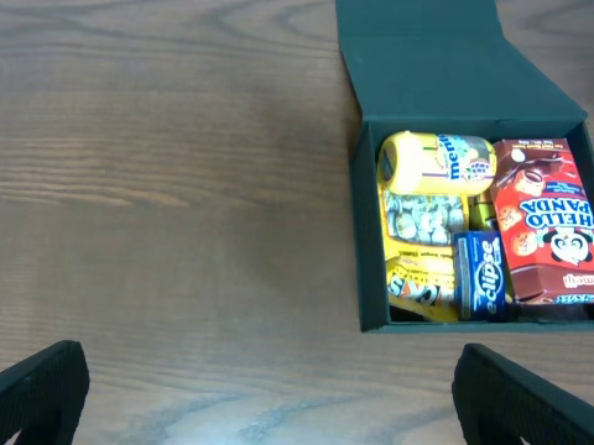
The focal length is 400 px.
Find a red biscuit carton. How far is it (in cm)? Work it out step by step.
Location: (556, 257)
Edge pixels: (528, 141), (569, 303)
Apparent span = √((569 − 528)² + (303 − 141)²) = 167 px
Actual span ≈ 14.3 cm
Depth = focal length × actual span ÷ apparent span = 400 × 14.3 ÷ 167 = 34.3 cm
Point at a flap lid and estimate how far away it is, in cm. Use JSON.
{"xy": [434, 66], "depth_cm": 42.8}
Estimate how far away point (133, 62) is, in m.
0.480
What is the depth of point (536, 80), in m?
0.400
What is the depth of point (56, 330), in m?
0.381
